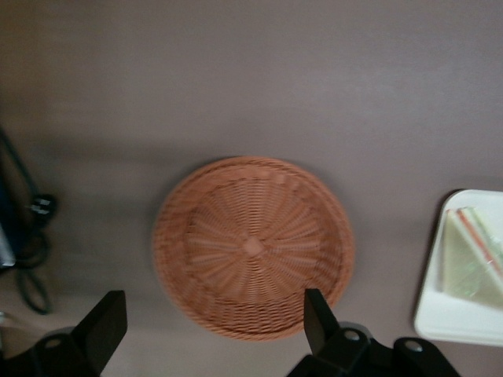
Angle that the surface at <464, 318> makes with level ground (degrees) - 2 degrees
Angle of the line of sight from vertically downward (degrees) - 15 degrees
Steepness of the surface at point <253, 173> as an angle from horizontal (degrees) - 51 degrees
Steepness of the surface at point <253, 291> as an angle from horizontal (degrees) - 5 degrees
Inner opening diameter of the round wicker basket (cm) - 27.6 cm
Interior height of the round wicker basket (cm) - 4.2 cm
